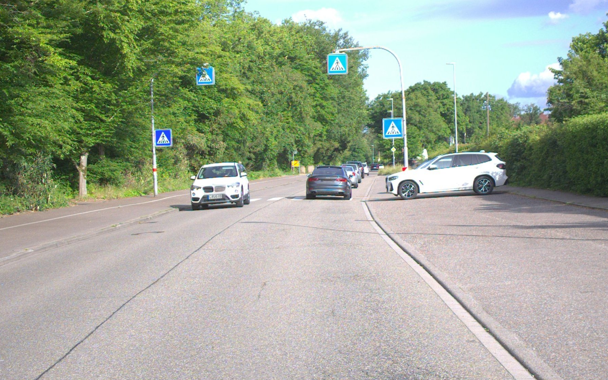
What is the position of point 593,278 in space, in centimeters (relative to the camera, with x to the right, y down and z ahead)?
(329, 100, 1327)

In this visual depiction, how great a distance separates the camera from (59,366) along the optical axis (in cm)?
857

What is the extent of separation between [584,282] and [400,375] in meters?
5.47

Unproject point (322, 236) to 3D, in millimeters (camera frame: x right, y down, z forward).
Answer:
(368, 894, 22733)

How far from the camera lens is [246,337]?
981cm

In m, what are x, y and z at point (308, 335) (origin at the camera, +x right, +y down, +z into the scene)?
(0.04, 1.21, 9.83)

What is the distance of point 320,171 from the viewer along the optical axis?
47209 mm

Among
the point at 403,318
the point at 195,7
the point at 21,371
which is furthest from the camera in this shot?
the point at 195,7

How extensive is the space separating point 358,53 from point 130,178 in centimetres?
1418

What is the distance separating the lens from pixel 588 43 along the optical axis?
221 feet

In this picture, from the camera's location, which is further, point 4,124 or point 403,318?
point 4,124

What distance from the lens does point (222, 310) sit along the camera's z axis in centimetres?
1148

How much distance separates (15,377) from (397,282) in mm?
6377

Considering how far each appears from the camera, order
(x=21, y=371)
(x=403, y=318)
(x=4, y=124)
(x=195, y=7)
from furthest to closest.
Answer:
(x=195, y=7), (x=4, y=124), (x=403, y=318), (x=21, y=371)

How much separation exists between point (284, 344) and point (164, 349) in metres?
0.96

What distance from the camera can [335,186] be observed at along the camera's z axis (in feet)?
155

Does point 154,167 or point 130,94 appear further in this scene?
point 154,167

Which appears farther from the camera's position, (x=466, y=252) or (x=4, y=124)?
(x=4, y=124)

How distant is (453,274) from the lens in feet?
46.7

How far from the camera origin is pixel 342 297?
12.5 m

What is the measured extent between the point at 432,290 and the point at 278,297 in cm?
174

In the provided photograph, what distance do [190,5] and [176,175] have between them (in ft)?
57.9

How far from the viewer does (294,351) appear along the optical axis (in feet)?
29.9
